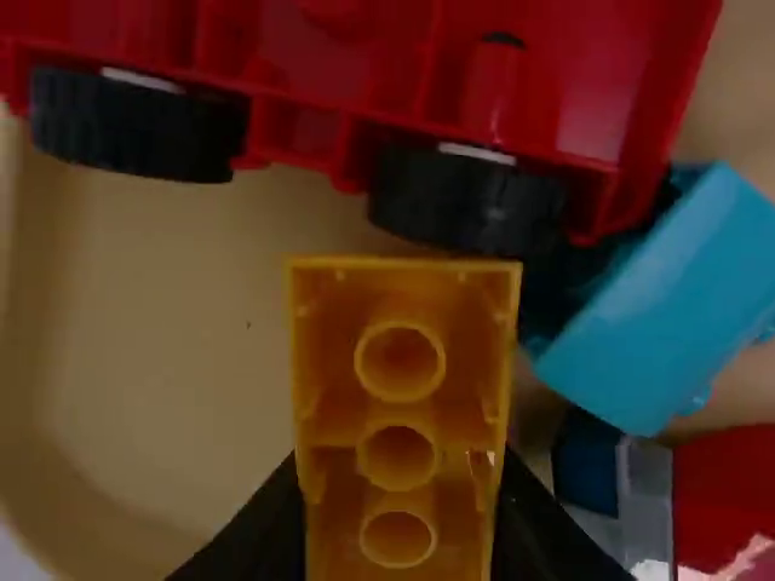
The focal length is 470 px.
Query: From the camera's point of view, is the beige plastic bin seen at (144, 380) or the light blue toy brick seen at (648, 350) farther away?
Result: The beige plastic bin.
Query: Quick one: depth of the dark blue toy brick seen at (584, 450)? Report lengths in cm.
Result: 8.1 cm.
